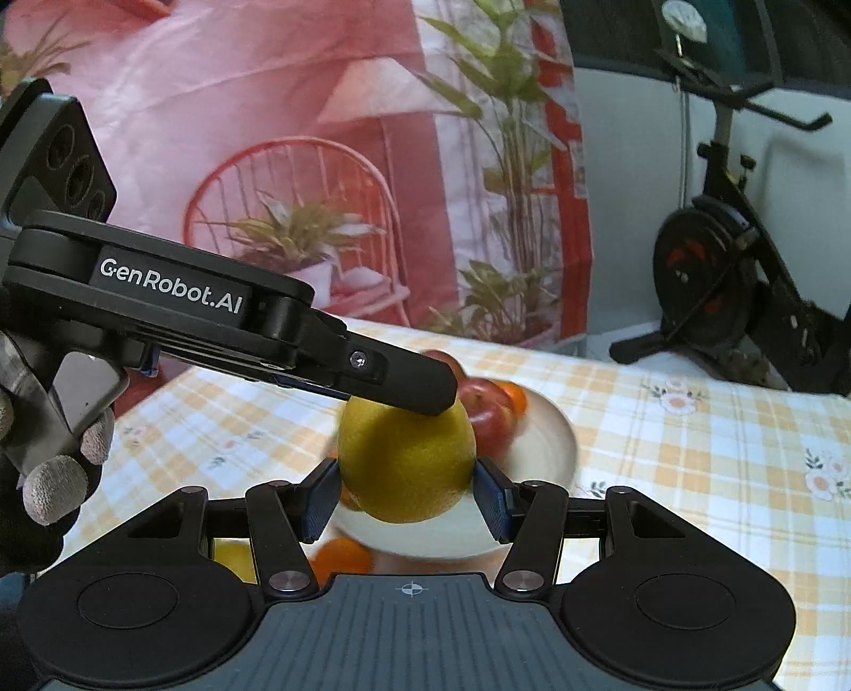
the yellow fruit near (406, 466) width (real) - 4.5 cm
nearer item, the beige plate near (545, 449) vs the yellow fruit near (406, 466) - the yellow fruit
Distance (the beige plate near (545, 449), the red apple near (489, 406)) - 6.8 cm
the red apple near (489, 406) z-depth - 26.7 cm
